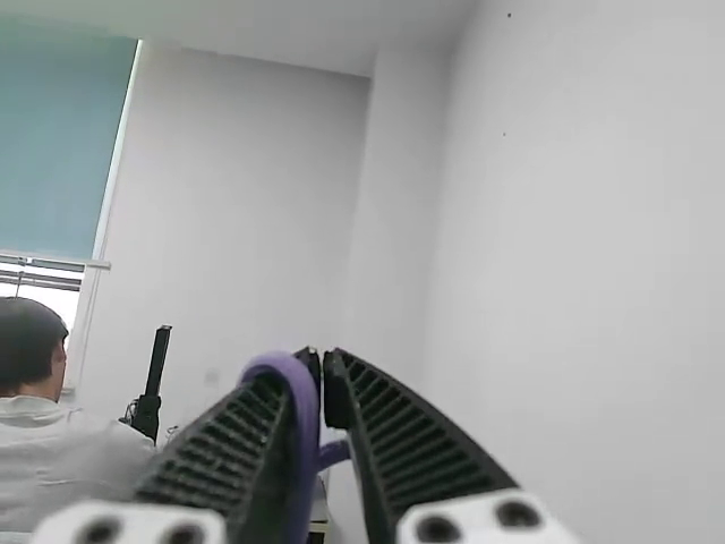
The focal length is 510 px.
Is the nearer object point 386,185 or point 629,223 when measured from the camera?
point 629,223

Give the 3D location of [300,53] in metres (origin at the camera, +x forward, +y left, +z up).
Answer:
(2.028, 0.214, 0.841)

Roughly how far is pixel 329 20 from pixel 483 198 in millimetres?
928

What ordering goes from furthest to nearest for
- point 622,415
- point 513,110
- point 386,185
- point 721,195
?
point 386,185 → point 513,110 → point 622,415 → point 721,195

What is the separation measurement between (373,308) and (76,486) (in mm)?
1068

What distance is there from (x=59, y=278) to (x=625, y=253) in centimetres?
189.6

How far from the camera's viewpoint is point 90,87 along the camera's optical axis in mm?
2079

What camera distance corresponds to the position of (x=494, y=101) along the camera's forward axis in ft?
4.623

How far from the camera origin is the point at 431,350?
5.343 feet

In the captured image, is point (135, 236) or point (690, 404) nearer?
point (690, 404)

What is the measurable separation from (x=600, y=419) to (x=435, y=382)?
2.591ft

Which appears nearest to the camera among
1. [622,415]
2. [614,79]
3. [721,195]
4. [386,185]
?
[721,195]

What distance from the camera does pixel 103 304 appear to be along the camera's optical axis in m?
1.897

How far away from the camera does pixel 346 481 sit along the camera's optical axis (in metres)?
1.684

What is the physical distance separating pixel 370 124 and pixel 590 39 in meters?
0.975

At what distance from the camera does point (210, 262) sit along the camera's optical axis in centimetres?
196.1

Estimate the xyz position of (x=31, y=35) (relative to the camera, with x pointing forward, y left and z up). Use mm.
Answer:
(2104, 1334, 952)

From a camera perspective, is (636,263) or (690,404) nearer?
(690,404)

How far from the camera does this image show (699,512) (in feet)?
1.900

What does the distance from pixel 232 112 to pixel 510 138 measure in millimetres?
1244

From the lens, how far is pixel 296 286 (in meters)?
1.948

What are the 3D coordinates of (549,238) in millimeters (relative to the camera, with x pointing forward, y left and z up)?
(1009, -384, 56)

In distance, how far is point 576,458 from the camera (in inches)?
32.67
